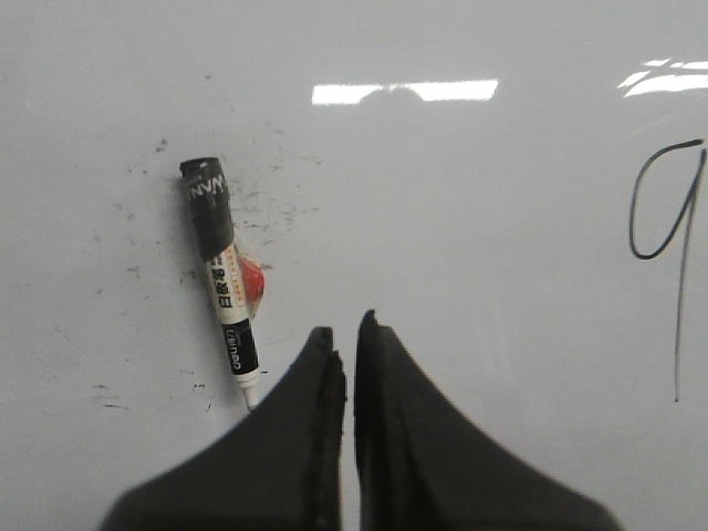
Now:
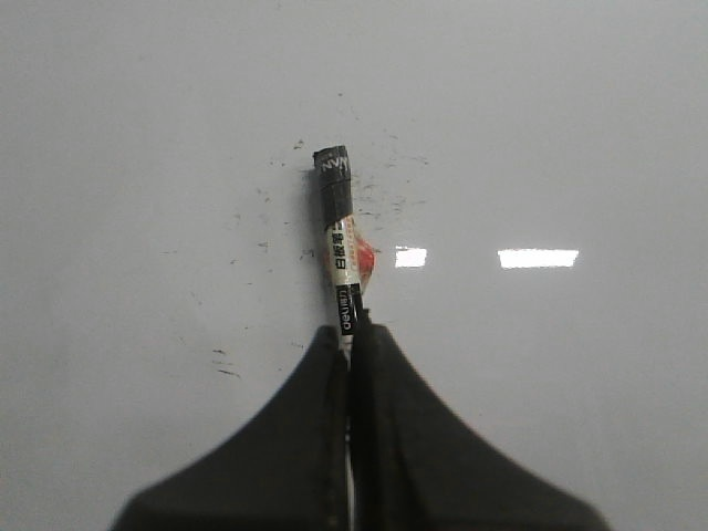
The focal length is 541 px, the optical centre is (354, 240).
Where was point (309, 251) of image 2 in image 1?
[189, 273]
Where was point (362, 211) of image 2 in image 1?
[247, 224]
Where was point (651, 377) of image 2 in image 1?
[545, 368]
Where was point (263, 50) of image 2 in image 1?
[97, 19]
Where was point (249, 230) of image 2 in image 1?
[114, 254]
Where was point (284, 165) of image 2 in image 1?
[147, 173]
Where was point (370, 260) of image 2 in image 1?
[259, 285]
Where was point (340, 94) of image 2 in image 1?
[207, 79]
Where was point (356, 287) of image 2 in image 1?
[245, 323]
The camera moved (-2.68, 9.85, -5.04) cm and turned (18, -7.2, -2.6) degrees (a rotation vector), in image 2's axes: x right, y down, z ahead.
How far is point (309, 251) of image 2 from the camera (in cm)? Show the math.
In image 1: (189, 273)
Lens distortion: small
With the camera's turn undone = (189, 273) rotated by (-18, 7.2, 2.6) degrees = (247, 443)
Shift in y = 443 - 251 = 192 px
Pixels from centre = 443 - 240 = 203 px
Depth = (focal length × move down - pixels from centre × move ahead) / shift = (541 × 9.85 - 203 × (-5.04)) / 192 = (5328.85 - (-1023.12)) / 192 = 6351.97 / 192 = 33.1 cm
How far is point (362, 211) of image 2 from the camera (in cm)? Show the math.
In image 1: (247, 224)
Lens distortion: small
With the camera's turn undone = (247, 224) rotated by (-18, 7.2, 2.6) degrees = (311, 394)
Shift in y = 394 - 211 = 183 px
Pixels from centre = 394 - 240 = 154 px
Depth = (focal length × move down - pixels from centre × move ahead) / shift = (541 × 9.85 - 154 × (-5.04)) / 183 = (5328.85 - (-776.16)) / 183 = 6105.01 / 183 = 33.4 cm
